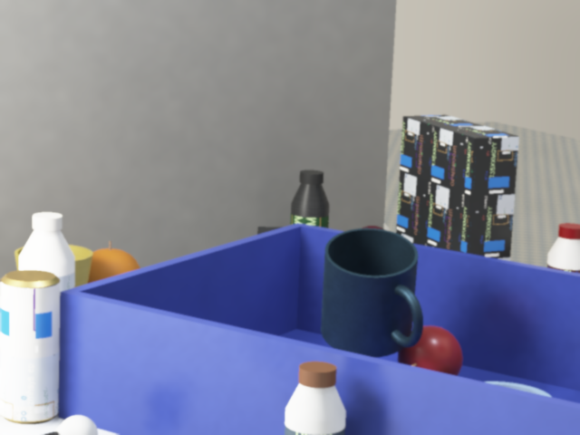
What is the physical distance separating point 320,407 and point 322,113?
91.9cm

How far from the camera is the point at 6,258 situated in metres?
1.93

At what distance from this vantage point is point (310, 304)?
1.82 meters

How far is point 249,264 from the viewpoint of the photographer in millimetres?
1739

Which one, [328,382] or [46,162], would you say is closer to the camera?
[328,382]

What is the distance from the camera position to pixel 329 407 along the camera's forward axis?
1.30 m

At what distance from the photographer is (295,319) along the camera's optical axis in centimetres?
183.5

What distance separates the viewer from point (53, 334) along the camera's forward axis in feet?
4.91

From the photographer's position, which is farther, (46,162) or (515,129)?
(515,129)

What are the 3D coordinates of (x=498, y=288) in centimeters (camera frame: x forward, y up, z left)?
(169.4, -7.3, -21.4)

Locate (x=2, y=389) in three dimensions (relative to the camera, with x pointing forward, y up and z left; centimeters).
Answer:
(150.6, -15.6, 26.2)

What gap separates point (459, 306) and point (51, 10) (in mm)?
586

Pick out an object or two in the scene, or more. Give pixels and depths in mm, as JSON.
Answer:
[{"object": "bottle", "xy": [315, 402], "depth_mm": 1302}, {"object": "mug", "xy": [371, 300], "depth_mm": 1562}]

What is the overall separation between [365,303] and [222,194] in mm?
570

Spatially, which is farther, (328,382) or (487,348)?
(487,348)

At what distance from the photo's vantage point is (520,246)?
5364 mm

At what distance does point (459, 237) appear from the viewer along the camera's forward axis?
6.326 ft

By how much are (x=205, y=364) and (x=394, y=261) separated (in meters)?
0.28
